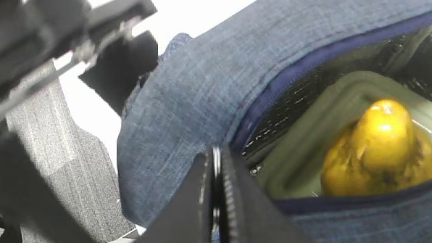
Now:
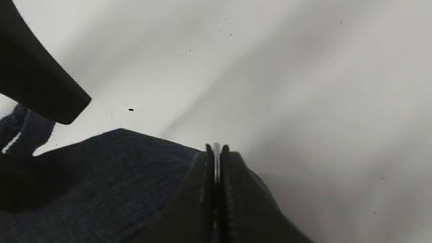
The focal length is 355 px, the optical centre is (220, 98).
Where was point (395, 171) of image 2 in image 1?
out of view
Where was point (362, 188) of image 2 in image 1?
out of view
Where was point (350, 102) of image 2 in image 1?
out of view
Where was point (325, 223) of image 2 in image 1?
out of view
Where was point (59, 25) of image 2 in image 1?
out of view
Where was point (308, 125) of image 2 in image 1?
out of view
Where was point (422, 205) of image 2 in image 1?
out of view
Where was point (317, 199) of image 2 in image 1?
out of view
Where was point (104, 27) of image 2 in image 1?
out of view
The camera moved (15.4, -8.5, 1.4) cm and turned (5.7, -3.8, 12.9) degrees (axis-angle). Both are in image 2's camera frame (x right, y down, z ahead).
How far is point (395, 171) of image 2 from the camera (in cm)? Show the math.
Same point in image 1: out of view, so can't triangulate
Depth by eye ≈ 26.5 cm
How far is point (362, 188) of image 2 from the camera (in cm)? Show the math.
Same point in image 1: out of view, so can't triangulate
Depth by eye ≈ 27.0 cm
